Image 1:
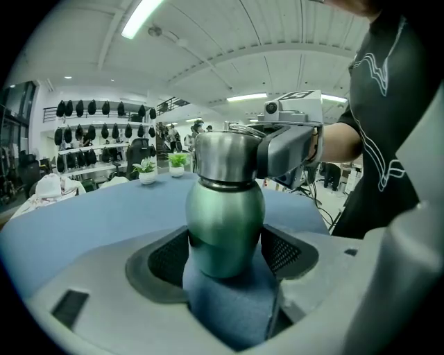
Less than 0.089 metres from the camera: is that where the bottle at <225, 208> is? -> yep
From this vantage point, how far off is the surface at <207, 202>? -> The depth is 0.064 metres.
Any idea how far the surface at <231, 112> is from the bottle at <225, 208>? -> 5.236 metres or so.
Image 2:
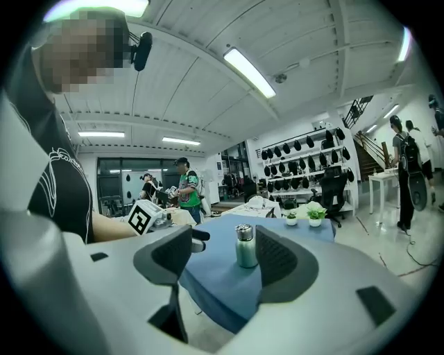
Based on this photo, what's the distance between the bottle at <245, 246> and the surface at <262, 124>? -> Around 3.623 metres.
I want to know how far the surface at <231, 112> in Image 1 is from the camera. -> I'd estimate 4.399 metres.
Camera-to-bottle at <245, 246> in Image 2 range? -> Approximately 0.275 metres.
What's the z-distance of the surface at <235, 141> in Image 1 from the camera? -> Close to 0.061 metres.
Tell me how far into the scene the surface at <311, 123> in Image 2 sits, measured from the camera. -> Around 4.878 metres.
